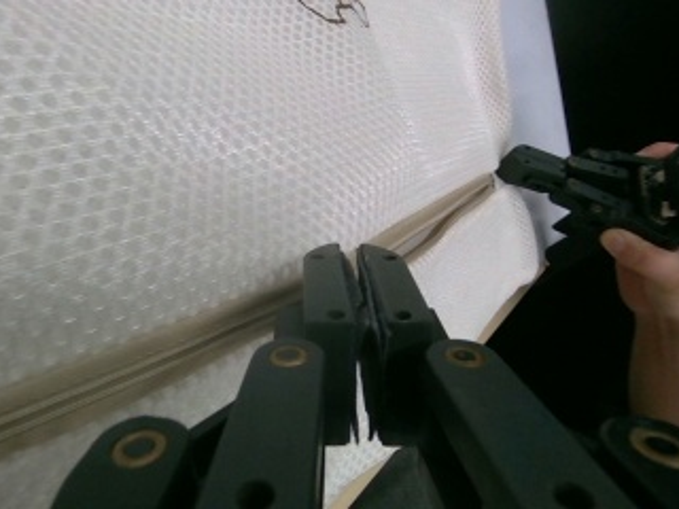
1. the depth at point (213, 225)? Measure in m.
0.134
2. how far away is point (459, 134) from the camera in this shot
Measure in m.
0.276
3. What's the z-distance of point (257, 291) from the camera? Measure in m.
0.134
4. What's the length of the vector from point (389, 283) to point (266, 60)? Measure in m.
0.104
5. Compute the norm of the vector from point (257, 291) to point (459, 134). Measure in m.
0.189
